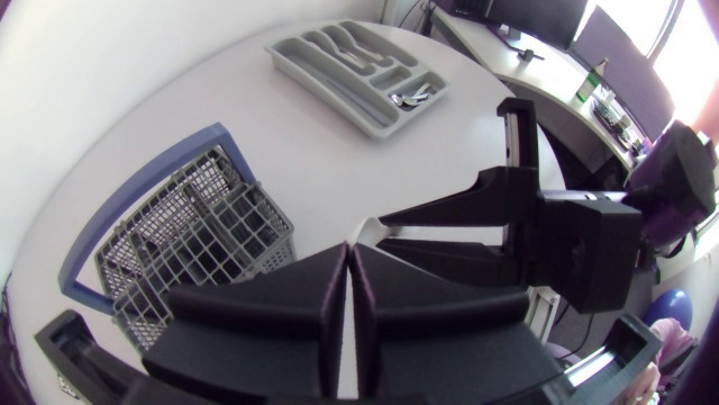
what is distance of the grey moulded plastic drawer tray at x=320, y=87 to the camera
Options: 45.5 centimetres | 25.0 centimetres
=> 45.5 centimetres
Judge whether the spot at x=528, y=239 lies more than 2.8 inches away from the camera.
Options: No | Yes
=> Yes
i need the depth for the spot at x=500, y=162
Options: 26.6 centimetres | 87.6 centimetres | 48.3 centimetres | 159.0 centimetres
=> 48.3 centimetres
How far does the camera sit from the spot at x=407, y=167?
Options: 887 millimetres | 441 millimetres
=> 441 millimetres
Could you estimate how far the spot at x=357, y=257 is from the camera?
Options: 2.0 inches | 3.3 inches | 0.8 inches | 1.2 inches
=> 3.3 inches
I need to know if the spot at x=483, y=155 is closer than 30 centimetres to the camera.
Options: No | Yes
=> No
